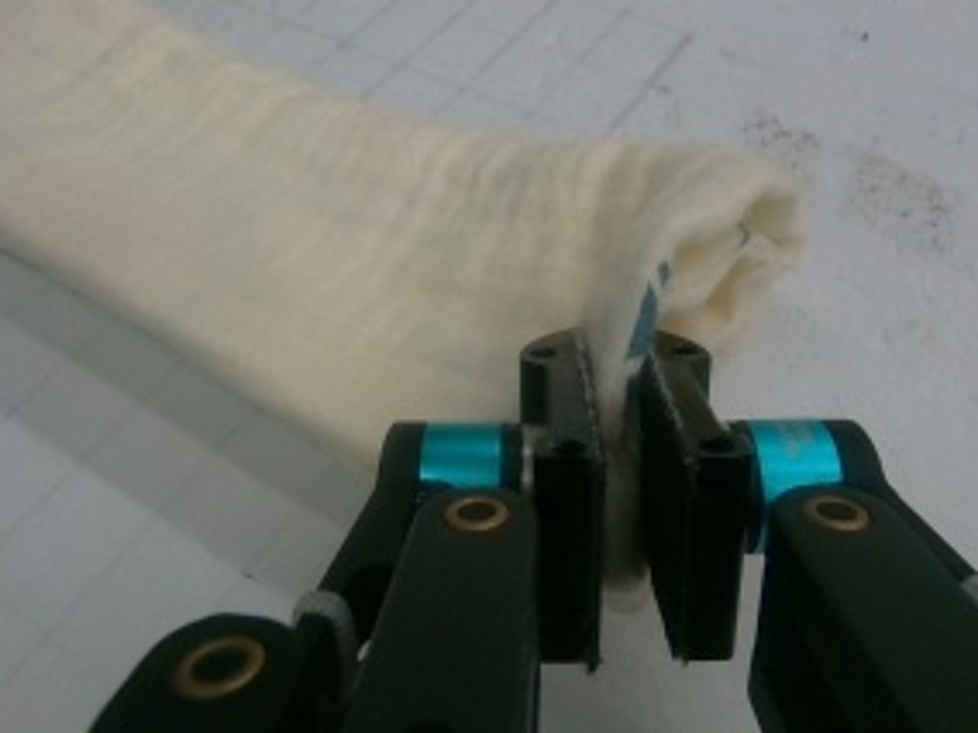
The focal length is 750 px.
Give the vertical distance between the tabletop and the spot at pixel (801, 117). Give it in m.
0.000
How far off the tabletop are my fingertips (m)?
0.019
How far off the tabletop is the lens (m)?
0.117
